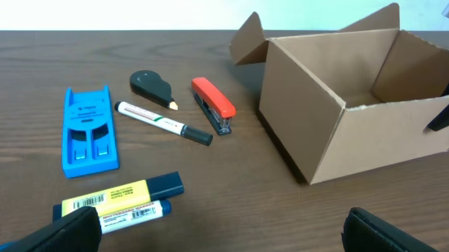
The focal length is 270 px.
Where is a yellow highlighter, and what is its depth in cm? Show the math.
Pixel: (161, 187)
Edge pixels: (54, 215), (181, 183)
Apparent size = sqrt((181 - 54)**2 + (215 - 183)**2) = 131 px
True size ~ 11.4 cm
Distance from the camera = focal length * true size / apparent size = 270 * 11.4 / 131 = 23.5 cm
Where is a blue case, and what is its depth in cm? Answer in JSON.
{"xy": [90, 152], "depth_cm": 27.7}
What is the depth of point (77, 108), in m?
0.31
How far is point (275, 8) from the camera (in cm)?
61.7
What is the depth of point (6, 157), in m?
0.28
